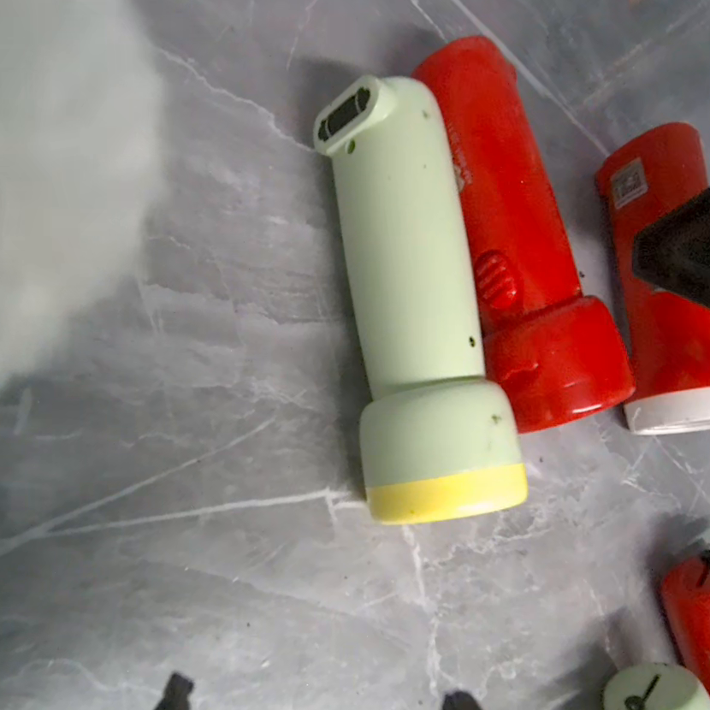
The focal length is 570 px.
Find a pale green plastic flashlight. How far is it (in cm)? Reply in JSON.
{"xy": [435, 423], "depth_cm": 15.2}
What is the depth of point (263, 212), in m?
0.18
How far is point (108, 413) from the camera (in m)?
0.15
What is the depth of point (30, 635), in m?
0.13
